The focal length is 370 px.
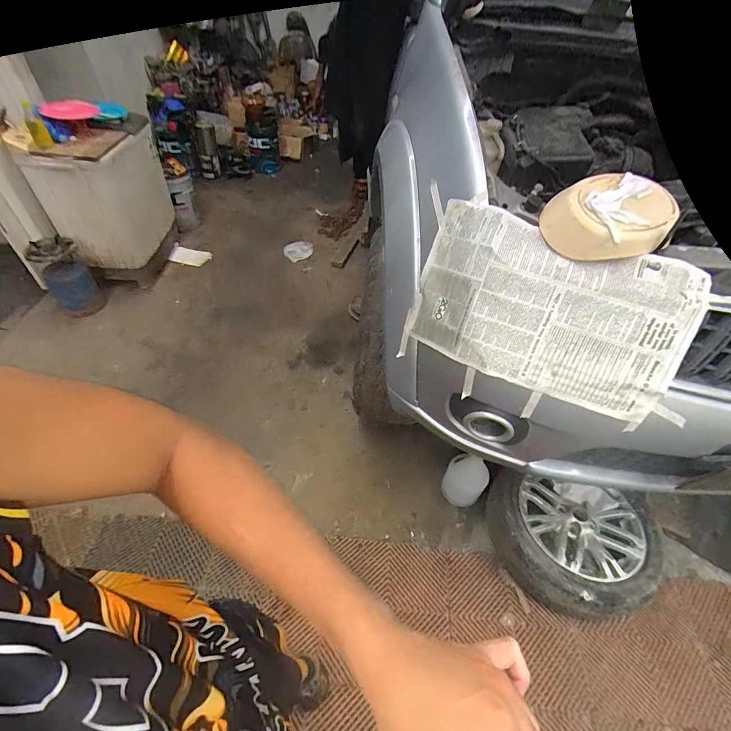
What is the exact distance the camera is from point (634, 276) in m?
0.667

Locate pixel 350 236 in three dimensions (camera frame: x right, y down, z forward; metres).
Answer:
(-0.107, -0.896, 2.562)

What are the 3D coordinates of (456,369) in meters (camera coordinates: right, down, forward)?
(0.205, 0.008, 0.832)

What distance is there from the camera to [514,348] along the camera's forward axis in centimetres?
74.4

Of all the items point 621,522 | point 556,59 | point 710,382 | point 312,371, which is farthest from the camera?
point 312,371

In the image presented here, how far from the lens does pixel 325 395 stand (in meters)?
1.766

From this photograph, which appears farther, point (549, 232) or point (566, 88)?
point (566, 88)

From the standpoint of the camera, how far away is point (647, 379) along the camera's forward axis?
69.6cm

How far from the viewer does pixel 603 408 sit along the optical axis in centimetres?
73.6

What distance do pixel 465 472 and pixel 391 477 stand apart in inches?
12.57

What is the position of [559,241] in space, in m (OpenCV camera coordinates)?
(0.355, -0.227, 0.678)

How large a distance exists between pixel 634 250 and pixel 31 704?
883mm

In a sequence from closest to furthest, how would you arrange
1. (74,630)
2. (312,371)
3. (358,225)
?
(74,630) → (312,371) → (358,225)

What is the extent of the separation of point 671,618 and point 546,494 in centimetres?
52.4

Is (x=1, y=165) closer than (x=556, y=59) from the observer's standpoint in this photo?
No

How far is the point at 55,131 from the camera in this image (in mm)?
1257

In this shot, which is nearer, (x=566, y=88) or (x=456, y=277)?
(x=456, y=277)

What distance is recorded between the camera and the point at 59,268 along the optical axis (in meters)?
1.527

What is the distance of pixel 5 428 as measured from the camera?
0.641ft

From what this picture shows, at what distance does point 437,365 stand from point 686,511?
4.368ft

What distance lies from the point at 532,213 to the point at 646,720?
141.3 centimetres

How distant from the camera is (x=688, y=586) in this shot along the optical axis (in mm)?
1263

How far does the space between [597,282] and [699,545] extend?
1315mm
